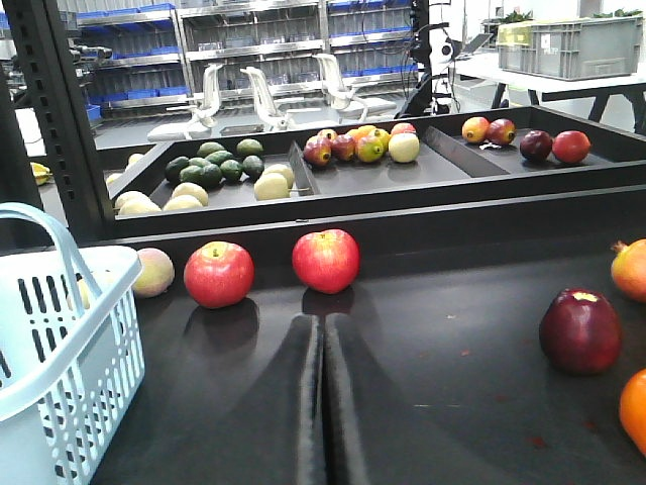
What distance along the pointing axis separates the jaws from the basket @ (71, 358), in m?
0.22 meters
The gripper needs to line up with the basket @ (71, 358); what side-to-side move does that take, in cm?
left: 19 centimeters
